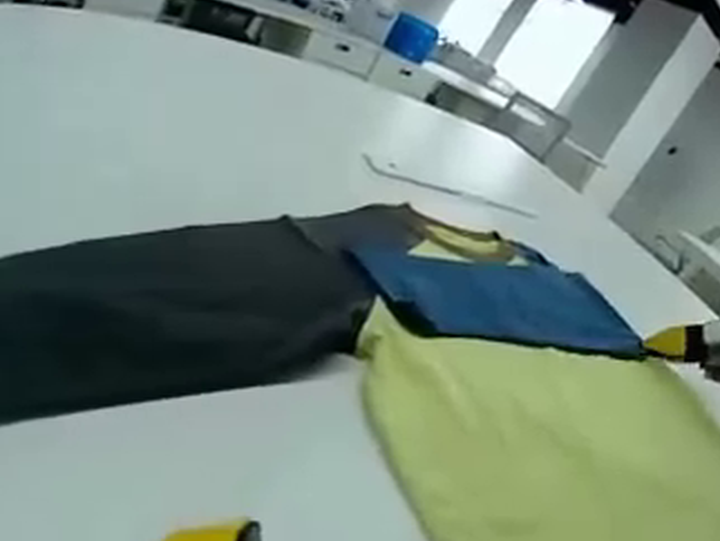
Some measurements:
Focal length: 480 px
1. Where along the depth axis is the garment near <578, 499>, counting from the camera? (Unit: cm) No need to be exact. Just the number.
21
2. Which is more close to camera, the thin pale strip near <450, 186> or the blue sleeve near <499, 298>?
blue sleeve
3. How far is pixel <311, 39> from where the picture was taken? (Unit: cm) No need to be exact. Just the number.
221
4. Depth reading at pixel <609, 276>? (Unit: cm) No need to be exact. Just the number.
61
